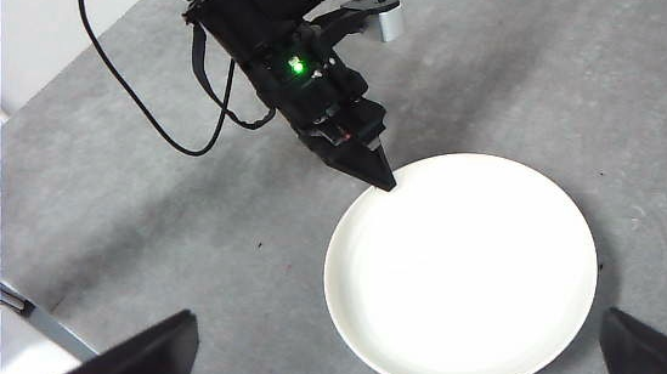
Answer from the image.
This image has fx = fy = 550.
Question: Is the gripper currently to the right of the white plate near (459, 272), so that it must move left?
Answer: No.

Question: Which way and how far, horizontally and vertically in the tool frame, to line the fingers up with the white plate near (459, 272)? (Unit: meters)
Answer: right by 0.049, down by 0.146

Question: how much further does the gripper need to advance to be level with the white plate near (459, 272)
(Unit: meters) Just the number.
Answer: 0.284

